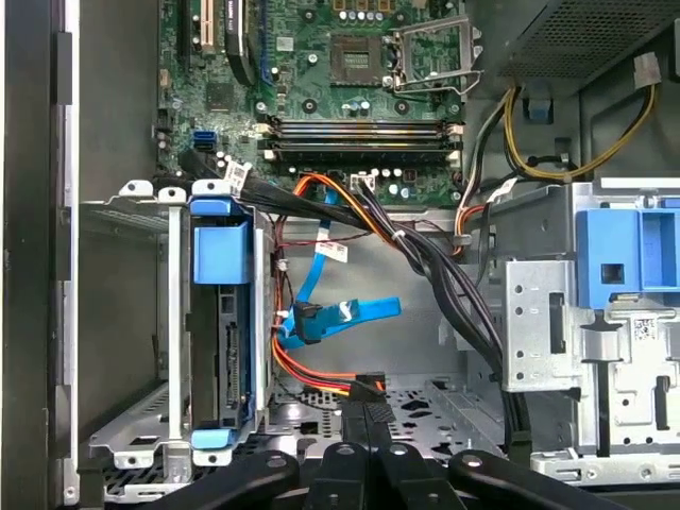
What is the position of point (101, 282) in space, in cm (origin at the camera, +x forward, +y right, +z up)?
(24.5, -13.8, -1.3)

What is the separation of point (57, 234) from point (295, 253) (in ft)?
0.619

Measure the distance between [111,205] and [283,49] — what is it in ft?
0.693

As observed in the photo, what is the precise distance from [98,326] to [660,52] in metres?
0.382

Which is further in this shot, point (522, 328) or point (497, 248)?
point (497, 248)

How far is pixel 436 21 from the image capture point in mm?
328

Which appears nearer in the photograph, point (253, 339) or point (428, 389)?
point (253, 339)

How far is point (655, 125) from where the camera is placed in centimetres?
27.2

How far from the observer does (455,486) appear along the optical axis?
0.110 metres

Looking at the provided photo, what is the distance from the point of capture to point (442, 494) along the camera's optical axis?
9.3 cm

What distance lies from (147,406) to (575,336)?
23.6 cm

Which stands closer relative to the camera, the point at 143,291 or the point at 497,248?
the point at 497,248

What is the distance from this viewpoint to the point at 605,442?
19.6 cm

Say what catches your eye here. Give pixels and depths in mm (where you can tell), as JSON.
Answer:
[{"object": "black connector", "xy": [367, 386]}, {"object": "motherboard", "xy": [351, 86], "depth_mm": 340}, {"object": "disk", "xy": [225, 340], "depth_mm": 197}]

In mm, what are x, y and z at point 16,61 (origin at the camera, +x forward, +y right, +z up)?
(174, -134, 83)

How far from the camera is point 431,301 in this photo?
357mm

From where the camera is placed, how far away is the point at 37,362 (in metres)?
0.172

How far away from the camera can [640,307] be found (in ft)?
0.653
